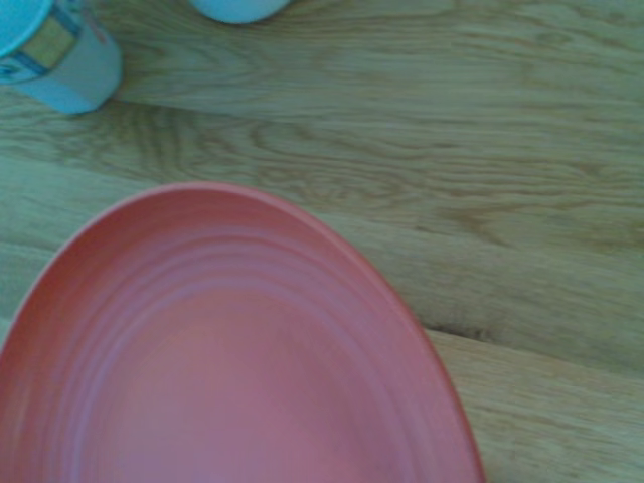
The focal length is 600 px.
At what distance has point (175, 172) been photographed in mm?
382

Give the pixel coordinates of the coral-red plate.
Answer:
(222,352)
